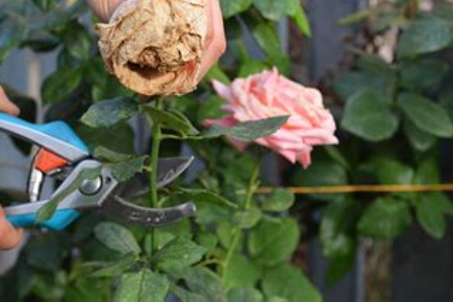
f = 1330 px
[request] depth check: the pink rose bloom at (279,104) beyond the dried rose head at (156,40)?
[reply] yes
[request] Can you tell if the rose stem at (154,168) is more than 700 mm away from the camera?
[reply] yes
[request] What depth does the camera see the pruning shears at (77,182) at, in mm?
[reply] around 927 mm
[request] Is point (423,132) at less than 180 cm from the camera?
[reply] yes
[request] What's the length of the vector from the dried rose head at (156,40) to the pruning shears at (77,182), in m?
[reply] around 0.155 m
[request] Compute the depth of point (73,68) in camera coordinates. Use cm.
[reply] around 126.1 cm
